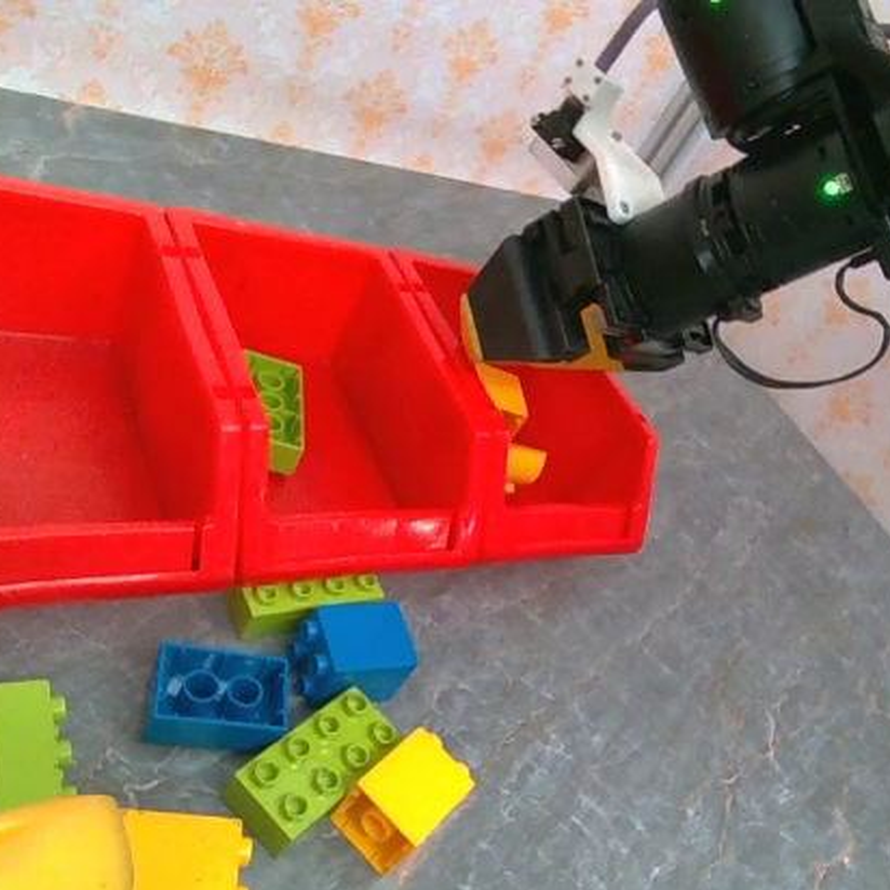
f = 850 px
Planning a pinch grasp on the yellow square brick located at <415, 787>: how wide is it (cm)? 3.2
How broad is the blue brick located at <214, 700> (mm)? 49
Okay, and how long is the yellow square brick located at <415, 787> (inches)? 1.9
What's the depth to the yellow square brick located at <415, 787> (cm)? 31.9
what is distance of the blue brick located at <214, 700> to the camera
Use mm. 310
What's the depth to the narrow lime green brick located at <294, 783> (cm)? 30.8
